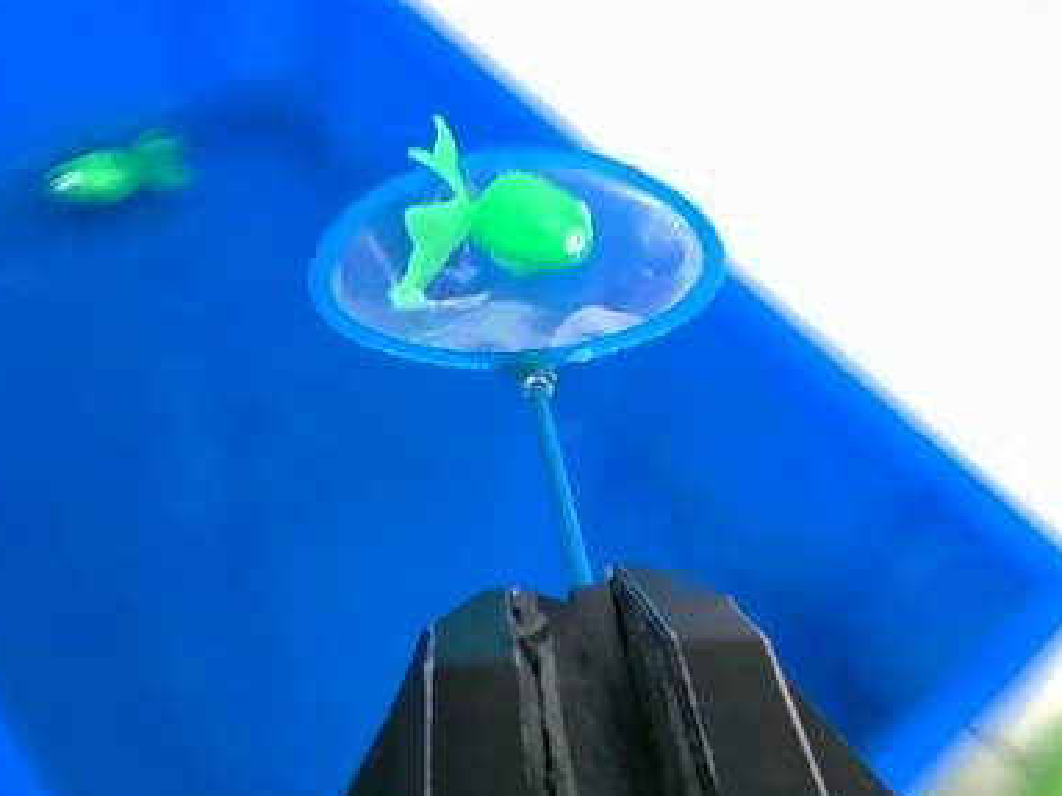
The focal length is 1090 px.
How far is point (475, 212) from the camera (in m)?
0.196
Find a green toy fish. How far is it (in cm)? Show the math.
Pixel: (528, 223)
Edge pixels: (407, 211), (591, 234)
Size in pixels = √((591 - 407)² + (234 - 211)²) = 185 px
Physical size ≈ 3.6 cm
Depth = focal length · physical size / size in pixels = 1090 · 3.6 / 185 = 21.2 cm
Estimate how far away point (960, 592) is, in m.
0.227
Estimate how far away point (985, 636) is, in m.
0.223
